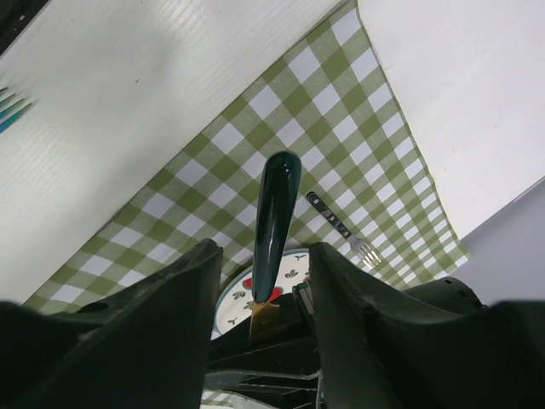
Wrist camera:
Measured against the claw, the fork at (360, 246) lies right.
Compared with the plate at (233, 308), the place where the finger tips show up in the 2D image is higher.
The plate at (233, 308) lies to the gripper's left.
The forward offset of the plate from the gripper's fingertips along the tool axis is 11.6 centimetres.
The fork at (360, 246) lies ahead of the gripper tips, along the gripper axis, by 20.7 centimetres.
